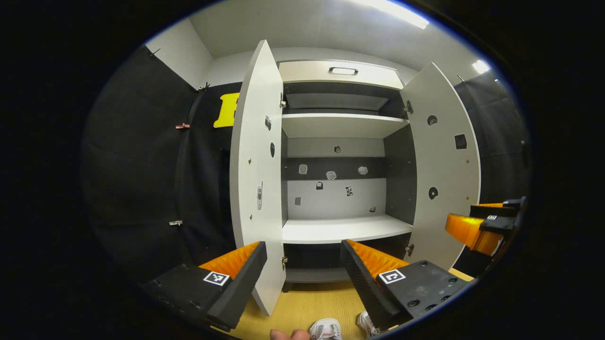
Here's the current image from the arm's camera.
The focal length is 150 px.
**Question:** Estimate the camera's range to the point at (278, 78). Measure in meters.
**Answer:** 0.38 m

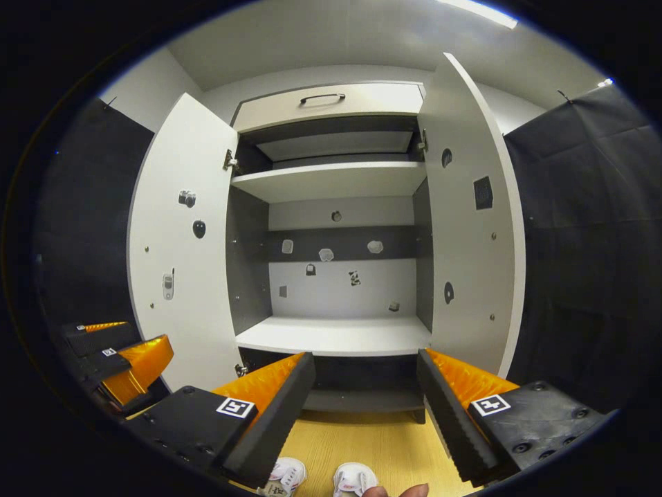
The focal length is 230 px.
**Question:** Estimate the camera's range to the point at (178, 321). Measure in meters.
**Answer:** 0.31 m

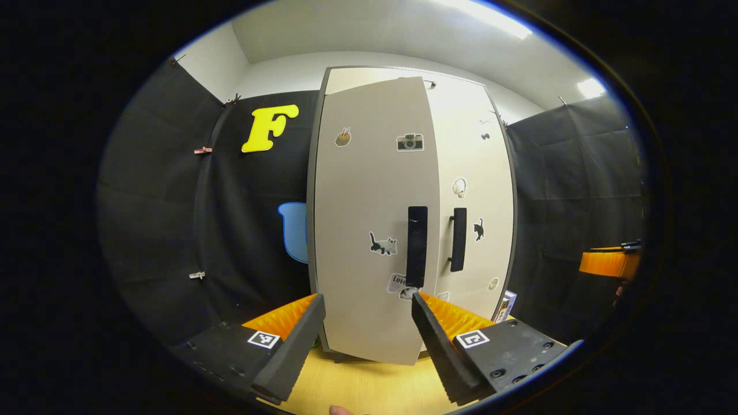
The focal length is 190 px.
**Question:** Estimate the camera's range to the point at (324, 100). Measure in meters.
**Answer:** 0.38 m

